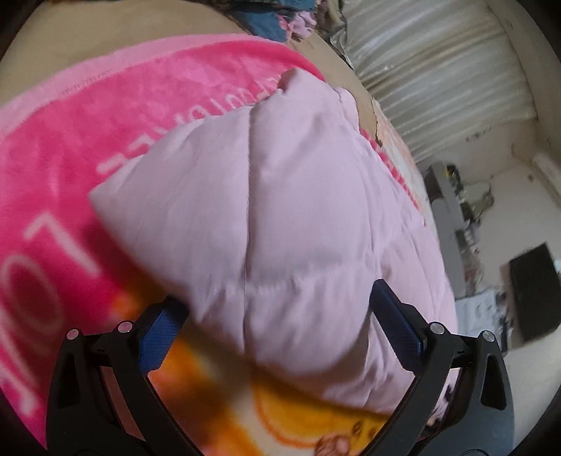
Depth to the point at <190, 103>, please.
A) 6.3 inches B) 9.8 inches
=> A
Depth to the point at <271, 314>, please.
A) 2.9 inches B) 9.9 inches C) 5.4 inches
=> A
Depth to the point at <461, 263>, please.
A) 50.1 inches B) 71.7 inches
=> A
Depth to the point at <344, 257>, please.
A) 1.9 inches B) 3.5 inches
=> B
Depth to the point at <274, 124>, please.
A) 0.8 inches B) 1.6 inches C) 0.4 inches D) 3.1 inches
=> D
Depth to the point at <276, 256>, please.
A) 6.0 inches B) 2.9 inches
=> B
